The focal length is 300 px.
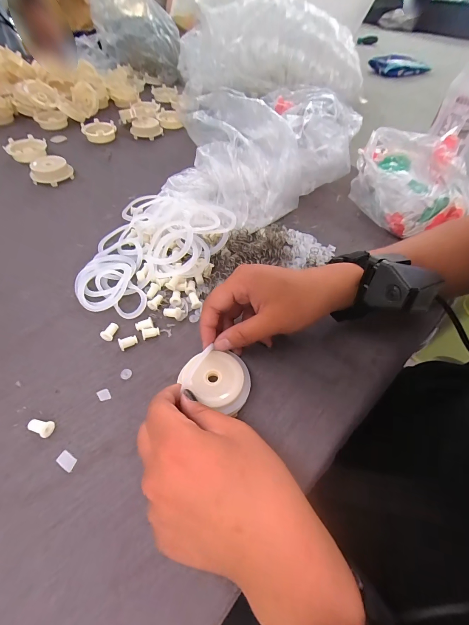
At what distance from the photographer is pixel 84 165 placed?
1.559 ft

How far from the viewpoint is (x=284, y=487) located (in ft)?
0.509

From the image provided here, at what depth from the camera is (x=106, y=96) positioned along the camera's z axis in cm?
63.1

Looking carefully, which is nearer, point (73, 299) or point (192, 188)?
point (73, 299)

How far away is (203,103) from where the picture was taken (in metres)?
0.517

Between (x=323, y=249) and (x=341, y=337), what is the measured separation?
13.0 cm

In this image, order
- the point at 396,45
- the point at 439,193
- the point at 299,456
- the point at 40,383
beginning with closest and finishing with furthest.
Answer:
1. the point at 299,456
2. the point at 40,383
3. the point at 439,193
4. the point at 396,45

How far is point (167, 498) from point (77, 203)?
420 mm

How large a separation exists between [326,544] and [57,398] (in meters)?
0.215

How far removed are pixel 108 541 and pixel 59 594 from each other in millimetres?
31

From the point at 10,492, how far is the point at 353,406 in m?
0.258

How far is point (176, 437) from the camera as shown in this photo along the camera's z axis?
0.506 feet

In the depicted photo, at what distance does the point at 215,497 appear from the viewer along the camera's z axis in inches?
5.75

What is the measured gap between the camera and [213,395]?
23.0cm

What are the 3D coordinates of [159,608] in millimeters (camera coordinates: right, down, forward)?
(-42, 167, 167)

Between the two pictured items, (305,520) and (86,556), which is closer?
(305,520)

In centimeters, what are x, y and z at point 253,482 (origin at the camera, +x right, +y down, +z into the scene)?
(1.0, 8.7, 15.1)

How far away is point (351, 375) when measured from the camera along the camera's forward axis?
0.885 feet

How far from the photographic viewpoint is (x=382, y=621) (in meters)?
0.135

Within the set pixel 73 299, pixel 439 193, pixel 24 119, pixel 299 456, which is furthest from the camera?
pixel 24 119

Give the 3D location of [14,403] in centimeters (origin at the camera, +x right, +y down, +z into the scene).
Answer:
(-17.4, 7.2, 23.4)

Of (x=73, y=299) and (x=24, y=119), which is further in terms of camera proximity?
(x=24, y=119)

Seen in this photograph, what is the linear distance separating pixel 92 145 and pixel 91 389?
465 millimetres
